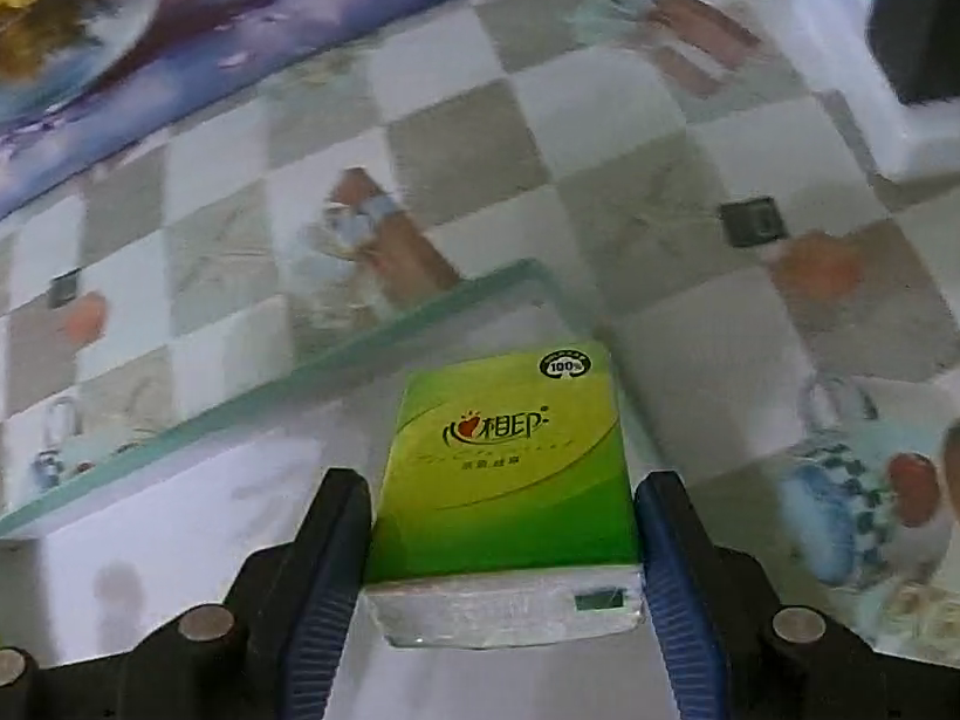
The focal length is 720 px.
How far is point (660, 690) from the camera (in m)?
0.201
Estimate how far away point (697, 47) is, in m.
0.307
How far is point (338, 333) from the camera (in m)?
0.288
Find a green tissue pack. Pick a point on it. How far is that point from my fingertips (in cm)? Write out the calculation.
Where the fingertips would meet: at (497, 495), depth ≈ 12.9 cm
Green tissue pack: at (502, 536), depth ≈ 11.0 cm
Ahead = object depth − fingertip depth = 11.0 − 12.9 = -1.9 cm
Right of the fingertips ≈ 0.1 cm
Down from the fingertips ≈ 0.1 cm
Distance = √(ahead² + right² + down²) = √((-1.9)² + 0.1² + 0.1²) = 1.9 cm
